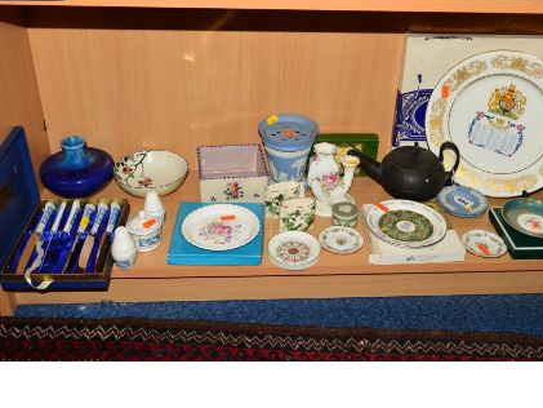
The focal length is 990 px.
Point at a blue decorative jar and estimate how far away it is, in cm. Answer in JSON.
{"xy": [76, 169], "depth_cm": 182.6}
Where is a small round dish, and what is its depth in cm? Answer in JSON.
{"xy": [405, 224], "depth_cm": 181.1}
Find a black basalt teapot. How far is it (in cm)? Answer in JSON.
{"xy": [410, 171], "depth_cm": 180.5}
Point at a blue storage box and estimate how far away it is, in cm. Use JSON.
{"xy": [216, 256], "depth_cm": 172.8}
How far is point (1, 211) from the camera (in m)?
1.70
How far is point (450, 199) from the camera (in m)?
1.88
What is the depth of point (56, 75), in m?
1.82
